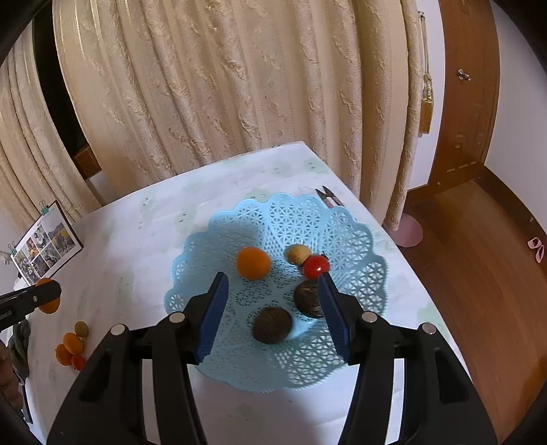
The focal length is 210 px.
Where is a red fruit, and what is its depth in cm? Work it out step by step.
Position in the image: (316, 265)
Opposite edges: (303, 274), (326, 258)
Apparent size = sqrt((326 - 303)**2 + (274 - 258)**2) = 28 px
Physical size ~ 2.9 cm
Distance from the camera = focal length * physical size / apparent size = 210 * 2.9 / 28 = 21.8 cm
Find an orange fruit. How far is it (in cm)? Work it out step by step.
Position in the image: (253, 263)
Opposite edges: (236, 263), (270, 263)
Apparent size = 270 - 236 = 34 px
Physical size ~ 3.9 cm
Distance from the camera = focal length * physical size / apparent size = 210 * 3.9 / 34 = 24.1 cm
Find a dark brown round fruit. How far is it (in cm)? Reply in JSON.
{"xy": [272, 326], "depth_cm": 17.8}
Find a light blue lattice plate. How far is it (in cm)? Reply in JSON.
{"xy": [251, 365], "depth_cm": 15.3}
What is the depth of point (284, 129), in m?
0.706
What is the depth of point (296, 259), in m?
0.230
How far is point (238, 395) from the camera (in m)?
0.151
